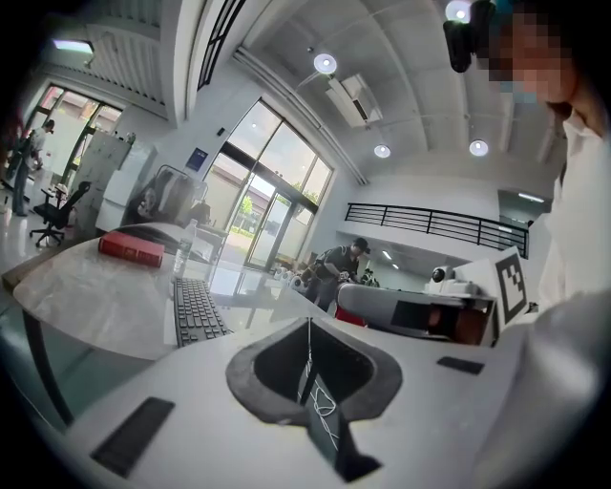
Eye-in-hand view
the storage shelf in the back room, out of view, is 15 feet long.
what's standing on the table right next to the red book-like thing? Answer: a clear plastic bottle is standing next to it.
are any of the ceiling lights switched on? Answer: yes, several are on.
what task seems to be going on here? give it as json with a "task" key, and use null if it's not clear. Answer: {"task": null}
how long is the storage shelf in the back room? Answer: the storage shelf in the back room is 15 feet long.
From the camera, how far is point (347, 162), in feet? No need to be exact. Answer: 16
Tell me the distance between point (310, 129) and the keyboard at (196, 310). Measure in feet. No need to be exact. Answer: 18
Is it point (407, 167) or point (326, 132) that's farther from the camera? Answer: point (407, 167)
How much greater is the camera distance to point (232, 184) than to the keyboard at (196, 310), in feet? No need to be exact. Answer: 10
